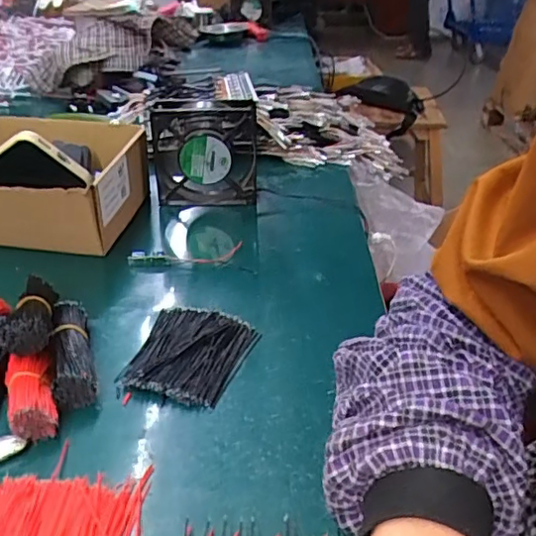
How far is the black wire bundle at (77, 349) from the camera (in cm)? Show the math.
Endpoints: (71, 301), (75, 410)
Real size ~ 8.8 cm
Size in the image = sqrt((75 - 71)**2 + (410 - 301)**2) = 109 px
Focal length ~ 570 px
Depth = focal length * real size / size in the image = 570 * 8.8 / 109 = 46.0 cm
